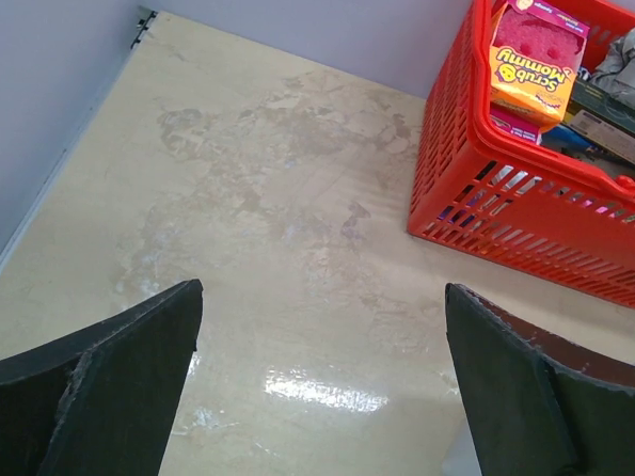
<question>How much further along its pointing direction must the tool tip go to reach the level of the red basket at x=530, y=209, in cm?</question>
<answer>21.8 cm.</answer>
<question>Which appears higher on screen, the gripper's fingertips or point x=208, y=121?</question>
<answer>Point x=208, y=121.</answer>
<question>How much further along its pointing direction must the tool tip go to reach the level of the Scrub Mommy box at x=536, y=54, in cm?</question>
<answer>36.0 cm.</answer>
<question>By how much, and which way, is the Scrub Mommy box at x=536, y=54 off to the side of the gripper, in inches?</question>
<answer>8.7 in to the right.</answer>
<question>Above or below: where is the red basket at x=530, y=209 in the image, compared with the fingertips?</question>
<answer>Above.</answer>
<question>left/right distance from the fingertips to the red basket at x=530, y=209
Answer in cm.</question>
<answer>20.4 cm to the right.</answer>
